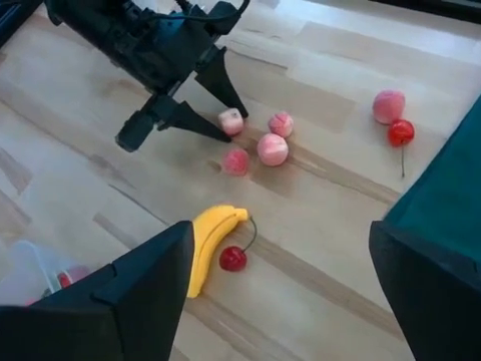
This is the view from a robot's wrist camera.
[request] In this wrist camera shot, should the banana be moved to the right or to the left to line up with the gripper?
[reply] right
[request] Which vertical direction in the image is the banana from the pink fruit at [272, 145]? Answer up or down.
[reply] down
[request] Find the red cherry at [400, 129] in the image. Is the banana to the right or left of it?
[reply] left
[request] As the image shows it, is the pink fruit at [272, 145] left or right of the red cherry?
[reply] left
[request] With respect to the picture, does the red cherry head down or up to reach the banana?
[reply] down
